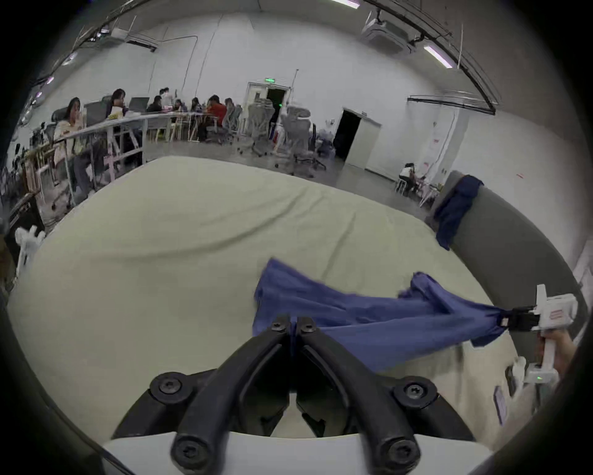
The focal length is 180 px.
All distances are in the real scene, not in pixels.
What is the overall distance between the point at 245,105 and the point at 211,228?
690.4 centimetres

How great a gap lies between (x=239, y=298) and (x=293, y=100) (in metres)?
6.97

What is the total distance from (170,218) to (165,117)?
136.5cm

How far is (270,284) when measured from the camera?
1.087 feet

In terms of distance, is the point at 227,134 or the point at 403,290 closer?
the point at 403,290

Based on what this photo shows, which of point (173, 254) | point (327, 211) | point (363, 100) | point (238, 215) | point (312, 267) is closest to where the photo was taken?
point (173, 254)

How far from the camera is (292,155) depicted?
2.60 m

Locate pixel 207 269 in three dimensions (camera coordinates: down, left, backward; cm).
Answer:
(6.3, 18.1, -32.4)

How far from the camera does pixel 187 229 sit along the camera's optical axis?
1.295ft

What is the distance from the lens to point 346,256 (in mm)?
498

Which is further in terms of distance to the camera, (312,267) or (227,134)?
(227,134)

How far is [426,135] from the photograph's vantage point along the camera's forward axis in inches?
220.80

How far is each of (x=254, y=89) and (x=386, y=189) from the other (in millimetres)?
5788

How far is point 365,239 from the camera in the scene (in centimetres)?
61.8

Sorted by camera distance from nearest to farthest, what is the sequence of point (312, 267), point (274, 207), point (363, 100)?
point (312, 267), point (274, 207), point (363, 100)

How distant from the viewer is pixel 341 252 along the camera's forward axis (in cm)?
50.5

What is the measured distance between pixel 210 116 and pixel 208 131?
0.40 metres

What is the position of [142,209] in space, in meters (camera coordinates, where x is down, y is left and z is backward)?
(-0.087, 0.467, -0.397)

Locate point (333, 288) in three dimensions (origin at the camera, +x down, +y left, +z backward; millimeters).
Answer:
(112, -83, -379)

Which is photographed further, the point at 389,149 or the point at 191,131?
the point at 389,149

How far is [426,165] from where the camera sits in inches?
233.33

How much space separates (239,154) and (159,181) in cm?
303.5

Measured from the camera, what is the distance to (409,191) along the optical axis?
521.5cm
